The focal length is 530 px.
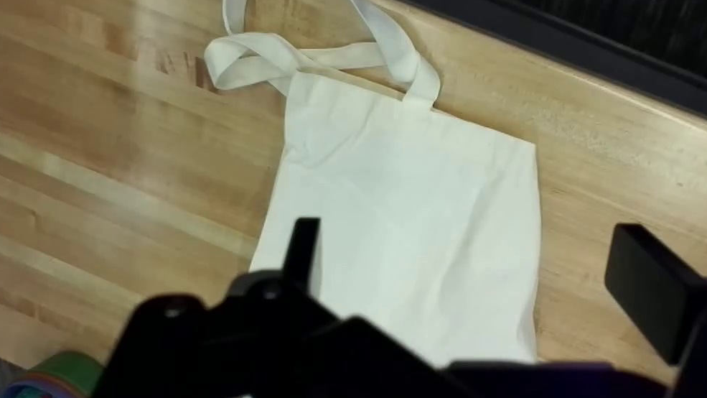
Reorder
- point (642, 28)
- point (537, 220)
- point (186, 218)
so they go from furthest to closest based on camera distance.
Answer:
point (642, 28)
point (186, 218)
point (537, 220)

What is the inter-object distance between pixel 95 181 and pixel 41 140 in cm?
6.8

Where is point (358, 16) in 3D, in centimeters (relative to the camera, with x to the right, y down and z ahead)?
(0.4, -15.0, 42.9)

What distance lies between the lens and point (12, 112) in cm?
54.6

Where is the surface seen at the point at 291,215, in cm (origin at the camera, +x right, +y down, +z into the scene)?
(-5.5, 1.4, 47.1)

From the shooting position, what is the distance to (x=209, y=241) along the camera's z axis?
547 mm

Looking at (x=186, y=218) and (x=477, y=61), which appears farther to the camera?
(x=186, y=218)

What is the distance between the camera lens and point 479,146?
1.382ft

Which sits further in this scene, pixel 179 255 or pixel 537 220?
pixel 179 255

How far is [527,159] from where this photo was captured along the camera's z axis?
1.352 ft

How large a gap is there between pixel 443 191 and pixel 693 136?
199mm

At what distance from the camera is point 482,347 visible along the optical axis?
0.44 meters

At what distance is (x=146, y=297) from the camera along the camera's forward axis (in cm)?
59.9

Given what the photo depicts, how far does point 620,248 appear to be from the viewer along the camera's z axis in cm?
15.1

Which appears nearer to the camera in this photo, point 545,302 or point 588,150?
point 588,150

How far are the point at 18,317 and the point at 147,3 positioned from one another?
17.25 inches

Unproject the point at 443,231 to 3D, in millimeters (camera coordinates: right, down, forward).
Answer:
(75, 27, 437)

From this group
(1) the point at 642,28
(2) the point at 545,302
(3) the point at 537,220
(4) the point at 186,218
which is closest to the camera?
(3) the point at 537,220

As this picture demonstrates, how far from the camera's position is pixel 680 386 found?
0.08 m

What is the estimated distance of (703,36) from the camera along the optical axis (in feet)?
4.00

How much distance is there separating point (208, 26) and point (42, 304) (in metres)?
0.41

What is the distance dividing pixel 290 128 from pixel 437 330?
0.694 feet

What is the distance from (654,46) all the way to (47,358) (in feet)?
4.53
